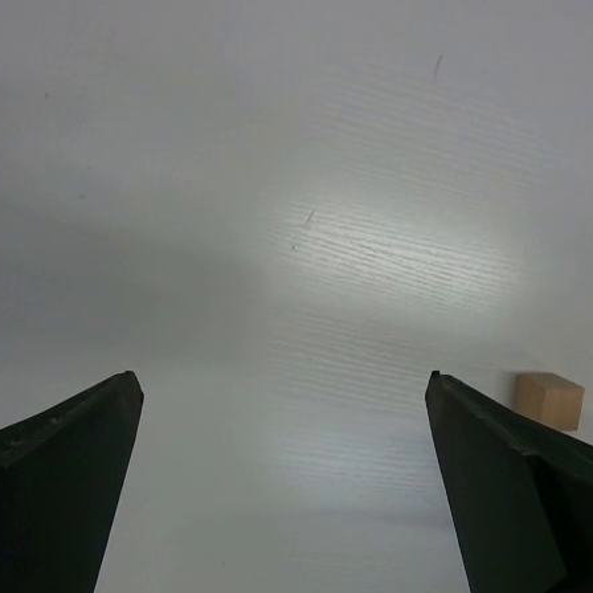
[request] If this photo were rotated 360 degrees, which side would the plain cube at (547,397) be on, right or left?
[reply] right
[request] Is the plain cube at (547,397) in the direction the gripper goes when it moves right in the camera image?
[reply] yes
